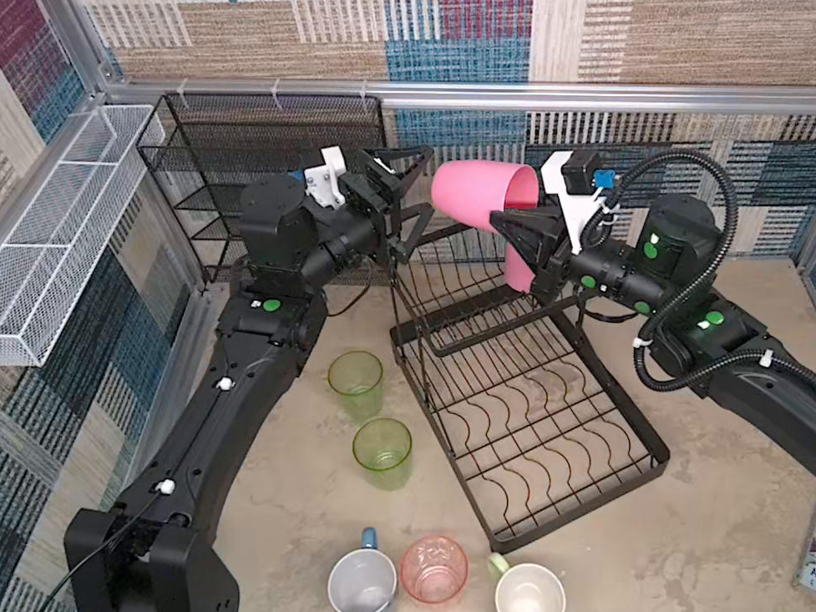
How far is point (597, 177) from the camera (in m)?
0.560
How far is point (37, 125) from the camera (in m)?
0.828
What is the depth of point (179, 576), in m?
0.425
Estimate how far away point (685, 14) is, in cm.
90.2
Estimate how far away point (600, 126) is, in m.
1.054
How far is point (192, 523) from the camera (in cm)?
44.3
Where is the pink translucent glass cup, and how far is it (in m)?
(434, 568), 0.862 m
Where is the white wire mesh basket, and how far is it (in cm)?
(32, 275), 75.1 cm
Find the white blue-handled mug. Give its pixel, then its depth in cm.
(362, 582), 82.9 cm
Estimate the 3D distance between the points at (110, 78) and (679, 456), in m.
1.025
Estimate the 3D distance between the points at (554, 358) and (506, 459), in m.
0.205
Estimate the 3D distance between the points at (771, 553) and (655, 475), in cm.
18.3
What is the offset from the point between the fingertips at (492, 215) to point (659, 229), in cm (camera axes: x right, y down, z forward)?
13.8, 3.5, -13.6
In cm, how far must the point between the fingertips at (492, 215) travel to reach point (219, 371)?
31.2
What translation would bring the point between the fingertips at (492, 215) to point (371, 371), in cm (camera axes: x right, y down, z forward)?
-18.2, 18.6, 31.4
